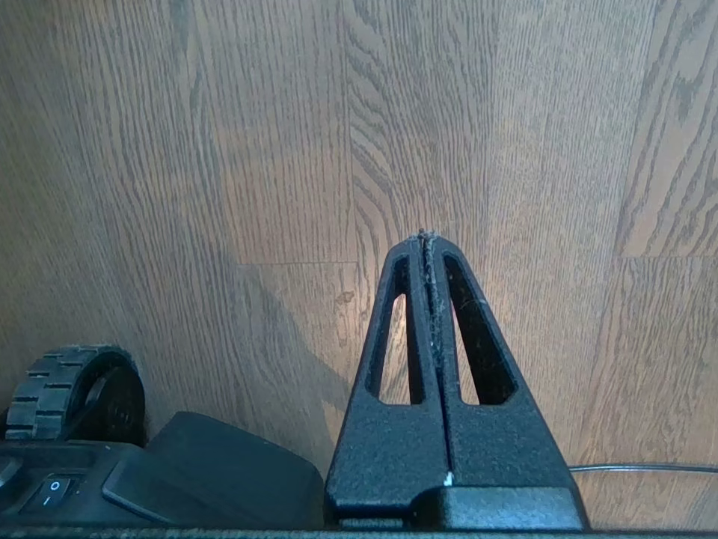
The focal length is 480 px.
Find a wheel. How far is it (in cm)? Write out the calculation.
Position in the image: (78, 397)
Edges: (16, 391), (144, 396)
Span in the image = sqrt((144 - 16)^2 + (396 - 391)^2) = 128 px
Physical span: about 12.0 cm
Depth = focal length * physical span / span in the image = 480 * 12.0 / 128 = 45.0 cm
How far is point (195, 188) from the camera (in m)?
0.45
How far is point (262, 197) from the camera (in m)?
0.45
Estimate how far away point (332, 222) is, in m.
0.46
